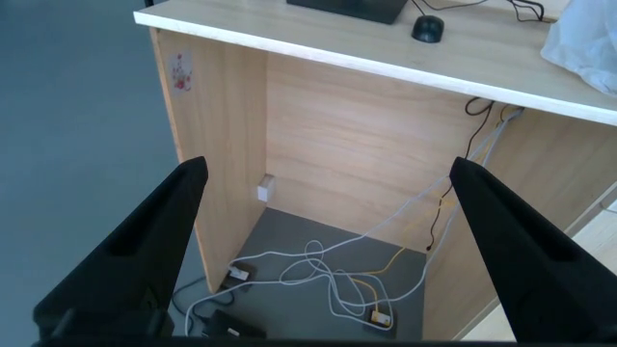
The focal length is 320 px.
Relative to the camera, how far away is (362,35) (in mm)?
508

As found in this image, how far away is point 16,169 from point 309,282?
145.5 cm

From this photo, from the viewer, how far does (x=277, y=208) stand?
1.399m

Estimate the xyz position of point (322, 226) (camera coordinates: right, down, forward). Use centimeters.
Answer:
(6.1, 20.7, 135.4)

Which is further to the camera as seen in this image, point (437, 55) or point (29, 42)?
point (29, 42)

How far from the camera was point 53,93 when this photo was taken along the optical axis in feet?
6.077

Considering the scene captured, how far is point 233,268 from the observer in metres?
1.186

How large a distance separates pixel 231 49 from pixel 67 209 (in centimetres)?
109.5

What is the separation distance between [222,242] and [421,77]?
33.50 inches

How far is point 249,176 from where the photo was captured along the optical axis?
1120 millimetres

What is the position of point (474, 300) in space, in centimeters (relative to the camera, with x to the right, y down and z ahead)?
(42.3, 30.9, 79.5)

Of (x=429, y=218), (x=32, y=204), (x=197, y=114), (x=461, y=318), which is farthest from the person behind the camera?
(x=32, y=204)

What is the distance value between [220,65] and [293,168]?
559mm

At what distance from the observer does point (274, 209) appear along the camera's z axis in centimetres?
140.9

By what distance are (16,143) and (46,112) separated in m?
0.256

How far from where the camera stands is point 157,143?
5.207ft

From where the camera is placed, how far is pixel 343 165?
114.4cm

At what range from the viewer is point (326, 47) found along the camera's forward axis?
0.453m

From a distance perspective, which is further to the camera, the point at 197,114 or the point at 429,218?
the point at 429,218

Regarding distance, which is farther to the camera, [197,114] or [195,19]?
[197,114]

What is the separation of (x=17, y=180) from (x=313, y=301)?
1.424m

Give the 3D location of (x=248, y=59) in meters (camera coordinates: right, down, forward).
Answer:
(-0.162, -0.324, 0.851)

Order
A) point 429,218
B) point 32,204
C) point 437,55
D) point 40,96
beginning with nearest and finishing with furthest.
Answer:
point 437,55
point 429,218
point 32,204
point 40,96
